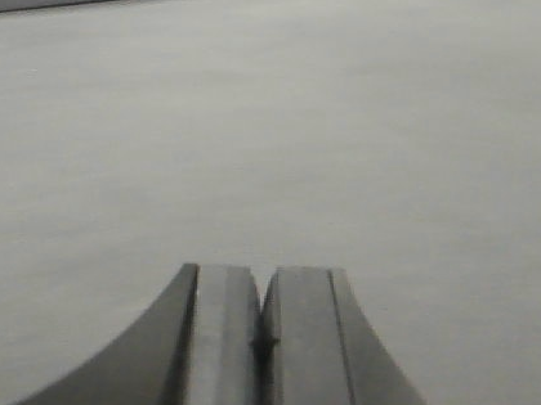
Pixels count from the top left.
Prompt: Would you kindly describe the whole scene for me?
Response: The view shows a plain, pale grey surface that fills almost the whole frame, with a darker strip at the top left corner. Two grey gripper fingers reach in from the bottom, side by side with a narrow dark gap between them. No separate objects can be made out on the surface.

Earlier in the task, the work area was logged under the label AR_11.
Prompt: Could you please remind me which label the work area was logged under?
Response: The work area was logged under the label AR_11.

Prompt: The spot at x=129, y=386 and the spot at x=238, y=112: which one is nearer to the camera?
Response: The spot at x=129, y=386

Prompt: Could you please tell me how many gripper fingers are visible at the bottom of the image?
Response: There are two gripper fingers visible.

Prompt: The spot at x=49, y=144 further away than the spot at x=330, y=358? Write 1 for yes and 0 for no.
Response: 1

